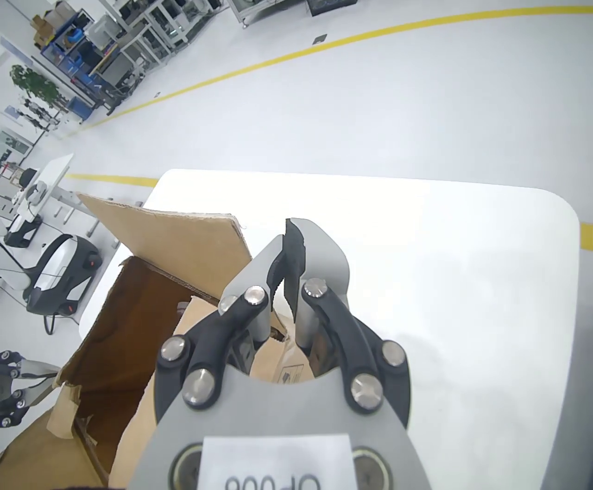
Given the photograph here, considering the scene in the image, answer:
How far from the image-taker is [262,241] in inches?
17.83

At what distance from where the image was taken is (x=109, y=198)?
8.029 feet

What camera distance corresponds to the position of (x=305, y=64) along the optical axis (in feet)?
5.850

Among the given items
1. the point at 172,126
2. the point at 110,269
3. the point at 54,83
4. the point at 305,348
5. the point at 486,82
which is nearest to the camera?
the point at 305,348

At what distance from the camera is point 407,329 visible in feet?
0.928

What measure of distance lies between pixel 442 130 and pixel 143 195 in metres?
2.377

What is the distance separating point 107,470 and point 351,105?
1691 mm

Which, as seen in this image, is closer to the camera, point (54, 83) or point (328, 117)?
point (328, 117)

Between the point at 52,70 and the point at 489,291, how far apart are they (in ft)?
21.446

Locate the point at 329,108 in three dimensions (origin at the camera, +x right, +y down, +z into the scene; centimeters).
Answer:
(28.7, -86.1, 143.8)

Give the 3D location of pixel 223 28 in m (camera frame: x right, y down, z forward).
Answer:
(-0.940, -3.232, 3.235)

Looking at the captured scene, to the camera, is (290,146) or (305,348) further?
(290,146)

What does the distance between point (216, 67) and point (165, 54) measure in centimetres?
241.8

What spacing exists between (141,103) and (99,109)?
2230mm

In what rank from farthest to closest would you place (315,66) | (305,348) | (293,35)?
(293,35) → (315,66) → (305,348)

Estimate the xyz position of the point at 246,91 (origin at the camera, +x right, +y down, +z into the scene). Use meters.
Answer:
(-0.367, -1.376, 2.041)

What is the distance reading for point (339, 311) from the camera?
0.256ft

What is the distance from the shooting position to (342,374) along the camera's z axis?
0.062 m

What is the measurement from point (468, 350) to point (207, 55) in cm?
410.3

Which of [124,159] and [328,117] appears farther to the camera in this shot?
[124,159]

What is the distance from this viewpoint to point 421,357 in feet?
0.867

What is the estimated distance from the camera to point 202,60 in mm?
3052

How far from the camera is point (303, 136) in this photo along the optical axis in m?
1.439
